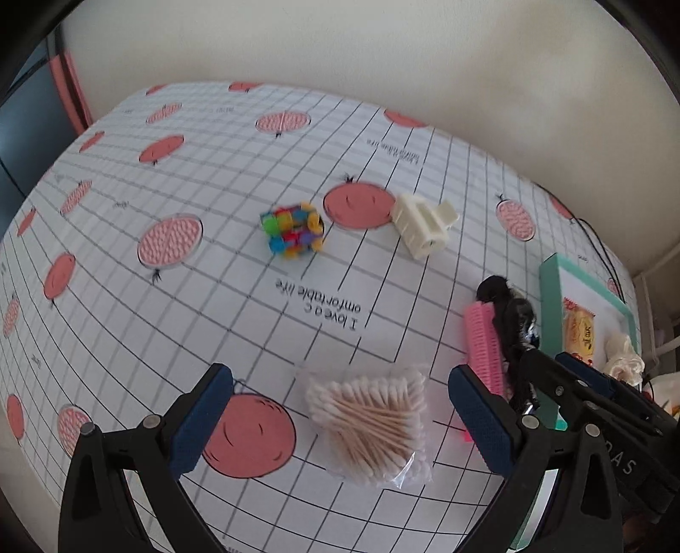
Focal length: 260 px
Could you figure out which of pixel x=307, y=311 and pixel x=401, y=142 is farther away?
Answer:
Pixel x=401, y=142
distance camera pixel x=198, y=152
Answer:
25.4cm
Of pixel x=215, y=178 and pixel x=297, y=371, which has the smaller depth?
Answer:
Pixel x=297, y=371
